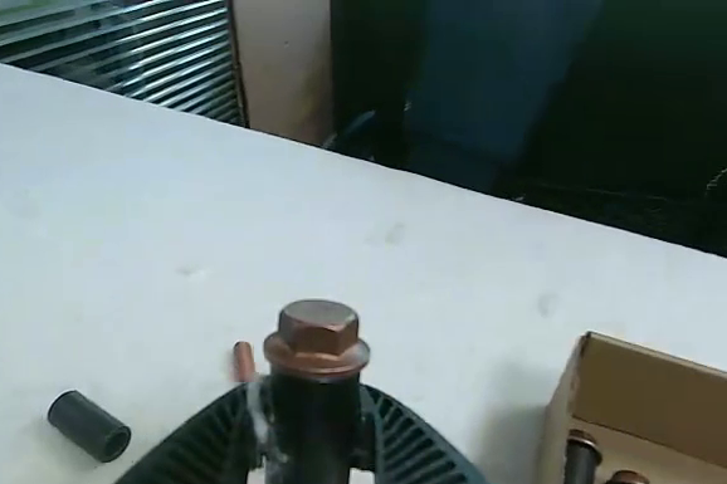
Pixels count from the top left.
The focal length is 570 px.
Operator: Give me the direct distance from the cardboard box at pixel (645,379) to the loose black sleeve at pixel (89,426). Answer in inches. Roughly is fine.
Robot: 9 inches
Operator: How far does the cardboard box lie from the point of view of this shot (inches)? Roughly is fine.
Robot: 10 inches
